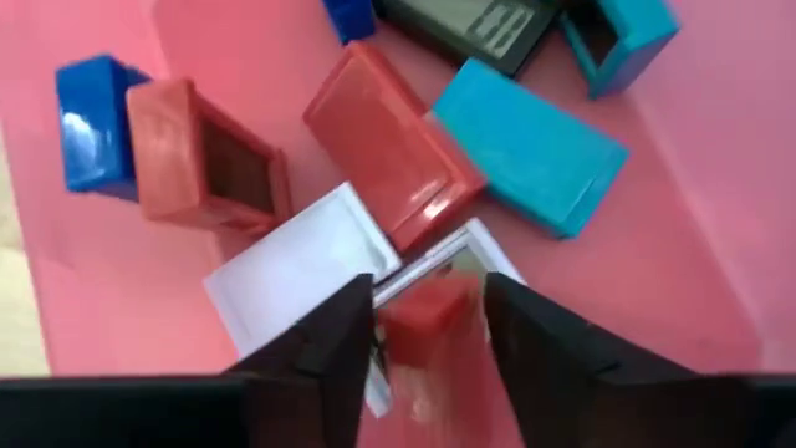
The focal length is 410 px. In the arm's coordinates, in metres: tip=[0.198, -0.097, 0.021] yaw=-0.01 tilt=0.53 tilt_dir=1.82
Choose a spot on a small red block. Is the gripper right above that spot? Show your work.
Small red block: pixel (423, 335)
Going straight down, the gripper lands at: (435, 290)
Gap right in the picture ≈ -0.002 m
Gap up in the picture ≈ -0.010 m
Picture right, in the arm's axes = (cos(yaw), sin(yaw)) = (cos(-0.01), sin(-0.01)) = (1.000, -0.010)
Picture up, in the arm's axes = (-sin(yaw), cos(yaw)) = (0.010, 1.000)
Move = gap right × picture right + gap up × picture up = -0.002 × (1.000, -0.010) + (-0.010) × (0.010, 1.000) = (-0.002, -0.010) m
New position = tip + move = (0.198, -0.097) + (-0.002, -0.010) = (0.196, -0.107) m
Length of the move = √((-0.002)² + (-0.010)²) = 0.010 m
Lined up (within 0.02 m)? 0.010 < 0.02, so yes
